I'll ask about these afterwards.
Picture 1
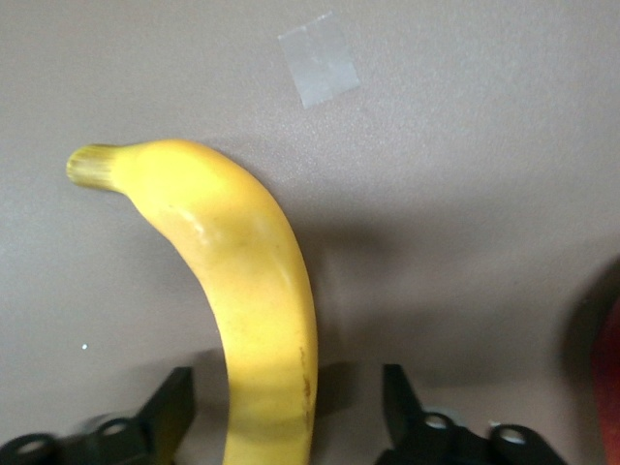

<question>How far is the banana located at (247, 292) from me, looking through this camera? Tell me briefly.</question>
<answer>The banana located at (247, 292) sits about 4.9 inches away.</answer>
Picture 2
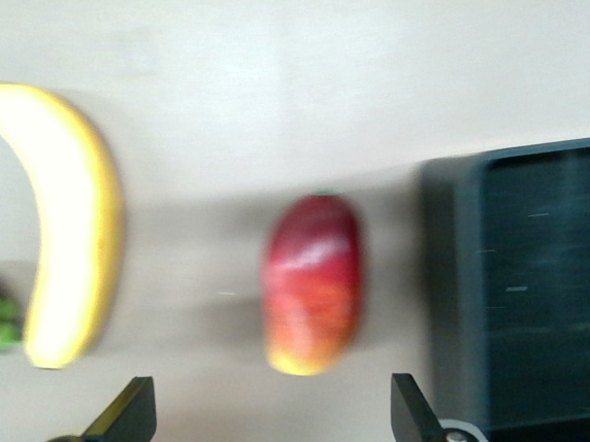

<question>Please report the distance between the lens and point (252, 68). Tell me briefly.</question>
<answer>Its depth is about 10.1 inches.</answer>
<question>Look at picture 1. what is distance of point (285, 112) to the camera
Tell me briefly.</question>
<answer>The depth is 5.8 inches.</answer>
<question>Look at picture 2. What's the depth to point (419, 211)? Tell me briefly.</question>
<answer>I'd estimate 10.8 inches.</answer>
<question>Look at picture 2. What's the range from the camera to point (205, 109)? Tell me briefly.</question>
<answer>Roughly 10.3 inches.</answer>
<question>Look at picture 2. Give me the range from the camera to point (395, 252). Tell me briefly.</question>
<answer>Around 11.2 inches.</answer>
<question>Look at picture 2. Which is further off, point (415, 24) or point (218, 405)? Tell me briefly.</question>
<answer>Point (218, 405) sits farther back.</answer>
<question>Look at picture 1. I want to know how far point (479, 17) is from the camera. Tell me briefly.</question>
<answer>Somewhere near 5.4 inches.</answer>
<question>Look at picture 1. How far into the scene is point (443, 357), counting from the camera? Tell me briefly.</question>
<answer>I'd say 6.3 inches.</answer>
